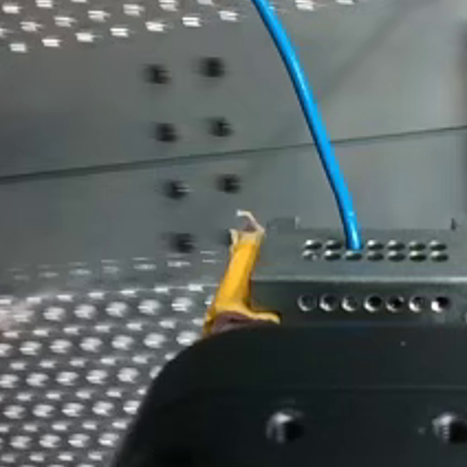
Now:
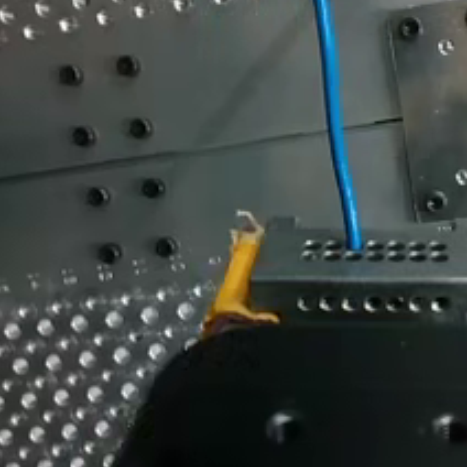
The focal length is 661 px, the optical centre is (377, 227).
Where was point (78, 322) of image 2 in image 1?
[152, 306]
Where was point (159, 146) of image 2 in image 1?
[239, 144]
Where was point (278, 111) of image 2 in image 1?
[354, 114]
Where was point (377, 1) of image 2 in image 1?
[462, 11]
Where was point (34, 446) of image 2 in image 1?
[101, 418]
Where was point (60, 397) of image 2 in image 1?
[128, 375]
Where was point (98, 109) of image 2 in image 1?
[182, 105]
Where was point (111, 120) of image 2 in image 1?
[195, 118]
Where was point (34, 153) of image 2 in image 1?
[120, 145]
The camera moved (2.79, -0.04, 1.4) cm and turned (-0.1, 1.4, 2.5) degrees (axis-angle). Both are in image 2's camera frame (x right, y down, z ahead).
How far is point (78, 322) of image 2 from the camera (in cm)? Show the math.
Match in image 1: (152, 306)
Lens distortion: small
Without the rotation = (152, 306) rotated by (0.1, -1.4, -2.5) degrees = (138, 316)
Parallax in x = 138 - 78 = 60 px
Pixels from centre = 138 - 377 = -239 px
Depth = (focal length · move right - pixels from centre · move ahead) / parallax = (661 · 2.79 - (-239) · 1.4) / 60 = (1844.19 - (-334.6)) / 60 = 2178.79 / 60 = 36.3 cm
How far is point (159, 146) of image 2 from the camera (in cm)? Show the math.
Match in image 1: (239, 144)
Lens distortion: small
Without the rotation = (239, 144) rotated by (0.1, -1.4, -2.5) degrees = (218, 149)
Parallax in x = 218 - 159 = 59 px
Pixels from centre = 218 - 377 = -159 px
Depth = (focal length · move right - pixels from centre · move ahead) / parallax = (661 · 2.79 - (-159) · 1.4) / 59 = (1844.19 - (-222.6)) / 59 = 2066.79 / 59 = 35.0 cm
